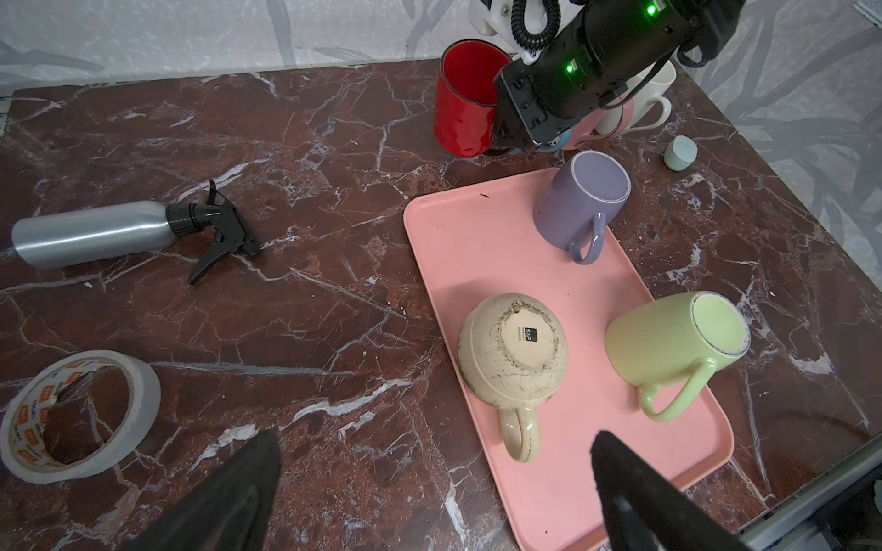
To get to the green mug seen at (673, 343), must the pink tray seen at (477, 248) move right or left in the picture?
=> Right
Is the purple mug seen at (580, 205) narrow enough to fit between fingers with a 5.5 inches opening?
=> Yes
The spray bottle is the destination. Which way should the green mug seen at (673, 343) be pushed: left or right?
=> Left
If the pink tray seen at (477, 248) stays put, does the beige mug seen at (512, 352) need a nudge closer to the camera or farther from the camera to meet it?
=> Farther
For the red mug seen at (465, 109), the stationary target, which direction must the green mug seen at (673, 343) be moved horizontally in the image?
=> Left
